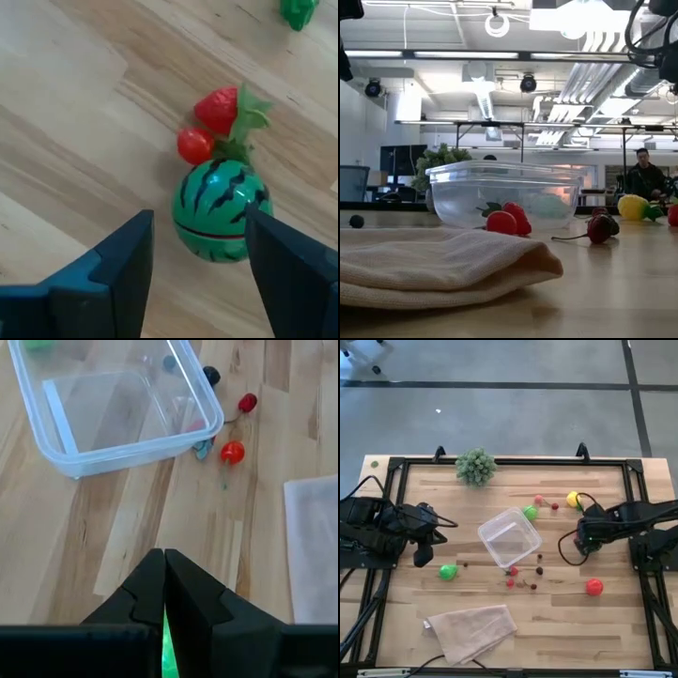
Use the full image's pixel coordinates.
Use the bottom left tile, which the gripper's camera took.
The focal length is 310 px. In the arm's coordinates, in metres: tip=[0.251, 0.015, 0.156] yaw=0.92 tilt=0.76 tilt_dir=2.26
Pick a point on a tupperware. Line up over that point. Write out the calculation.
Tupperware: at (121, 406)
Spot straight below the gripper: (113, 606)
Offset right in the image ≈ 0.001 m
Offset up in the image ≈ 0.213 m
Image right, in the arm's axes = (cos(yaw), sin(yaw)) = (cos(0.92), sin(0.92)) = (0.606, 0.796)
Image up, in the arm's axes = (-sin(yaw), cos(yaw)) = (-0.796, 0.606)
Move = offset right * image right + offset up * image up = 0.001 * (0.606, 0.796) + 0.213 * (-0.796, 0.606) = (-0.169, 0.130) m
Target = tip + move = (0.251, 0.015) + (-0.169, 0.130) = (0.082, 0.145) m
Distance to move = sqrt((-0.169)^2 + 0.130^2) = 0.213 m
Lined up before moving (within 0.02 m)? 0.213 >= 0.02, so no
